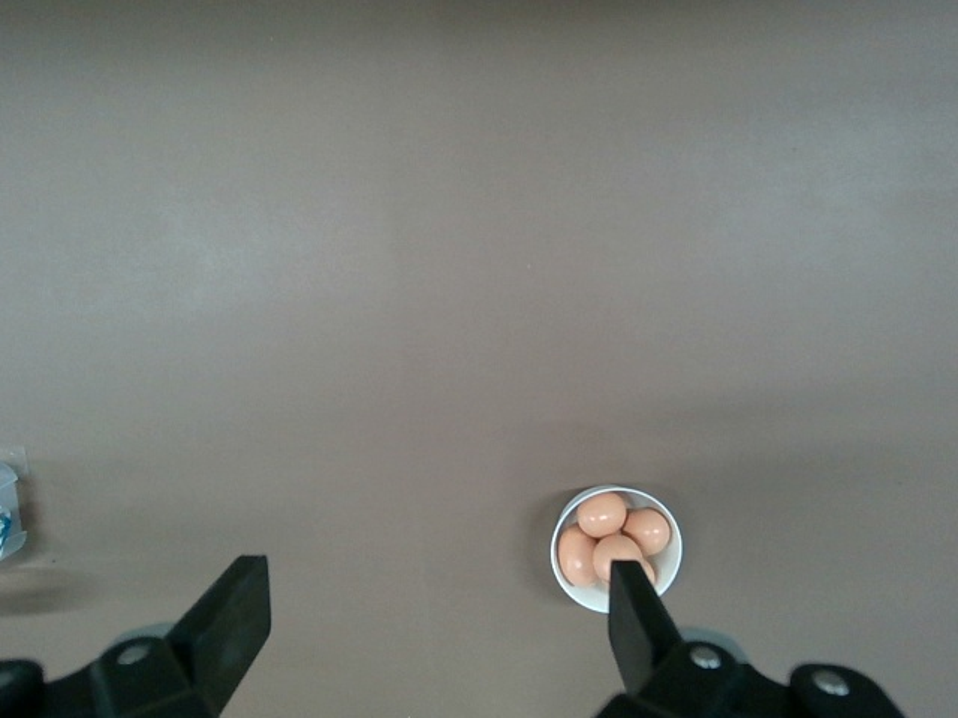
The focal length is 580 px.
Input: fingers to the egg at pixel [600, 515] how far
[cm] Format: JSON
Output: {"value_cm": 37.5}
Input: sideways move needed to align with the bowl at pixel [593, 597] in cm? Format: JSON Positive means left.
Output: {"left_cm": -11.5}
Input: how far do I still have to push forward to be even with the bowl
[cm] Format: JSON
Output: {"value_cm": 34.1}
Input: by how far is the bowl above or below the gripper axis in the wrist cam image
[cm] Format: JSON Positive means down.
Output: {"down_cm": 19.7}
